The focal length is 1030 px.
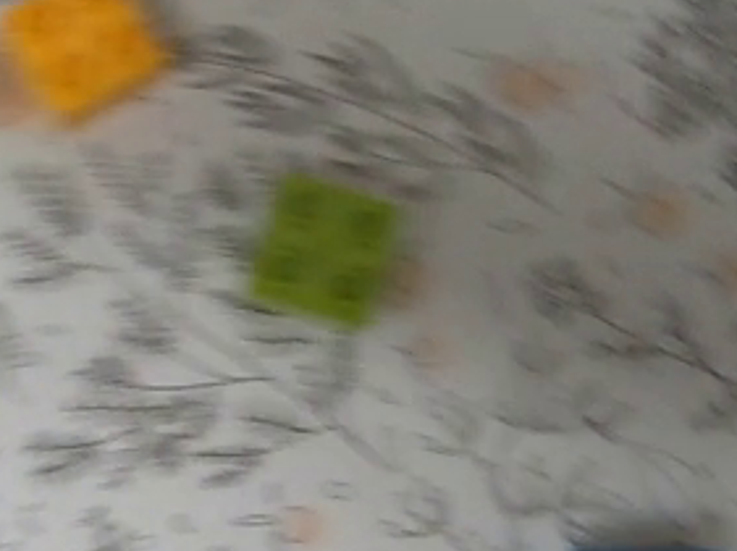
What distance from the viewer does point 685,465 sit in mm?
276

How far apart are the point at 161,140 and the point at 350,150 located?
0.164 ft

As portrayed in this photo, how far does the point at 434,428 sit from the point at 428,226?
0.052 meters

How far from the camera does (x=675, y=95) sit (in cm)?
29.0

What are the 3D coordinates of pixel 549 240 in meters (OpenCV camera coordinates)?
(0.046, -0.009, 0.279)

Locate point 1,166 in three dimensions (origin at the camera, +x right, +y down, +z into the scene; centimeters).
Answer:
(-9.6, -2.8, 25.6)

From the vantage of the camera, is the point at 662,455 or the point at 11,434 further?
the point at 662,455

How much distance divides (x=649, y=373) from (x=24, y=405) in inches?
6.29

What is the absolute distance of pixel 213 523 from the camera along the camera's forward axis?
0.254 metres

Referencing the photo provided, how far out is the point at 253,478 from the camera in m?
0.257

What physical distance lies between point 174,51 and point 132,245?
0.176ft

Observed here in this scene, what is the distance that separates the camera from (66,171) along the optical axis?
0.259 meters

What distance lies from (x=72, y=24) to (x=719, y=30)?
175mm

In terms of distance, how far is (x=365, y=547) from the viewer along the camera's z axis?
259 millimetres

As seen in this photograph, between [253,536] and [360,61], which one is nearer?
[253,536]

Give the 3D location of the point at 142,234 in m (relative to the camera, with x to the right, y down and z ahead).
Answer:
(-0.058, -0.011, 0.260)

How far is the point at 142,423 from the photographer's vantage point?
0.254 meters

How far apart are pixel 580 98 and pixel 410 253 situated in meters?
0.063

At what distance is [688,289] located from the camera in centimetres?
28.3

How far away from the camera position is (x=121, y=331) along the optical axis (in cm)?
25.6
